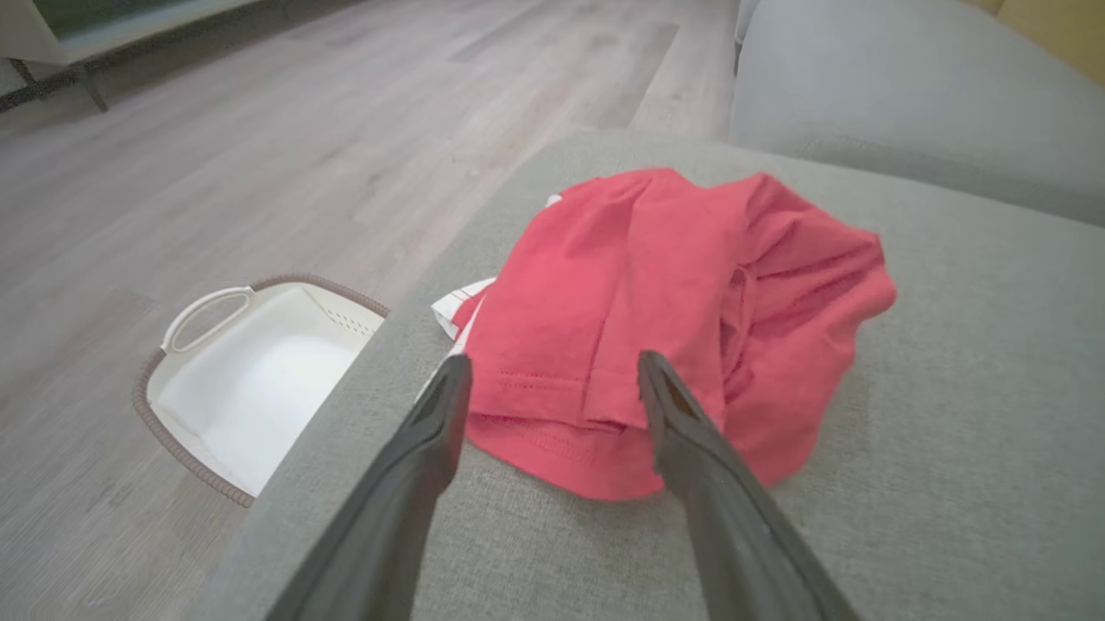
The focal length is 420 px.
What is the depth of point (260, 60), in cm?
145.9
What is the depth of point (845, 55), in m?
0.59
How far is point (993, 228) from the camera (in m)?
0.28
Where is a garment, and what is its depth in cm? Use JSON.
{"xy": [719, 277], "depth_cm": 13.8}
